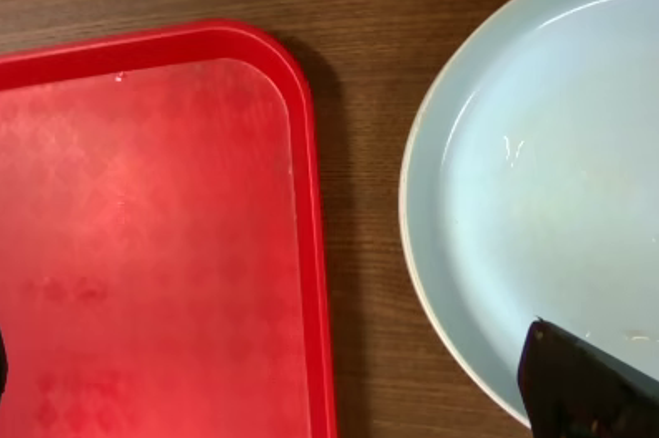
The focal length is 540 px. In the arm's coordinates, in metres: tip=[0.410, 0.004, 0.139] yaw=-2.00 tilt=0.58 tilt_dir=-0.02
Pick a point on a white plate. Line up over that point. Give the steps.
White plate: at (601, 175)
Where the gripper would land: (347, 259)
Gap right in the image ~ 0.101 m
Gap up in the image ~ 0.036 m
Image right, in the arm's axes = (cos(yaw), sin(yaw)) = (cos(-2.00), sin(-2.00)) = (-0.416, -0.909)
Image up, in the arm's axes = (-sin(yaw), cos(yaw)) = (0.909, -0.416)
Move = gap right * image right + gap up * image up = 0.101 * (-0.416, -0.909) + 0.036 * (0.909, -0.416) = (-0.009, -0.107) m
New position = tip + move = (0.410, 0.004) + (-0.009, -0.107) = (0.401, -0.103) m
Distance to move = sqrt((-0.009)**2 + (-0.107)**2) = 0.107 m
Already lined up (within 0.02 m)? 0.107 >= 0.02, so no
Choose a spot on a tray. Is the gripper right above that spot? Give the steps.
Tray: at (62, 189)
Where the gripper would land: (347, 259)
Gap right in the image ~ -0.148 m
Gap up in the image ~ 0.031 m
Image right, in the arm's axes = (cos(yaw), sin(yaw)) = (cos(-2.00), sin(-2.00)) = (-0.416, -0.909)
Image up, in the arm's axes = (-sin(yaw), cos(yaw)) = (0.909, -0.416)
Move = gap right * image right + gap up * image up = -0.148 * (-0.416, -0.909) + 0.031 * (0.909, -0.416) = (0.090, 0.122) m
New position = tip + move = (0.410, 0.004) + (0.090, 0.122) = (0.500, 0.126) m
Distance to move = sqrt(0.090**2 + 0.122**2) = 0.152 m
Lined up (within 0.02 m)? 0.152 >= 0.02, so no
